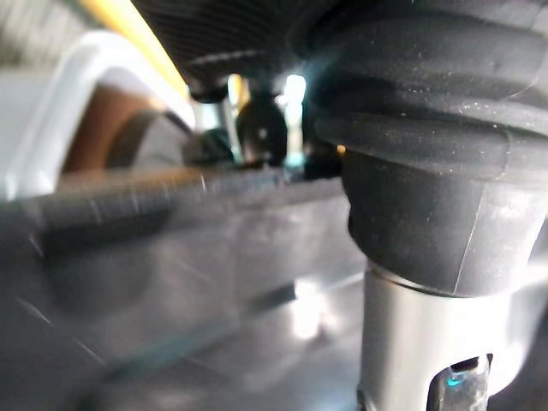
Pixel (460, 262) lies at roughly 6.3 cm from the camera.
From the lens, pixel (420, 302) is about 7.4 cm away.
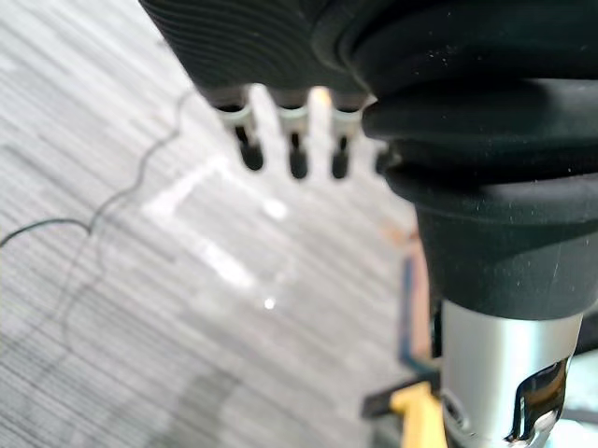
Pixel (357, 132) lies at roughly 14.9 cm from the camera.
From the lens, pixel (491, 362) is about 9.8 cm away.
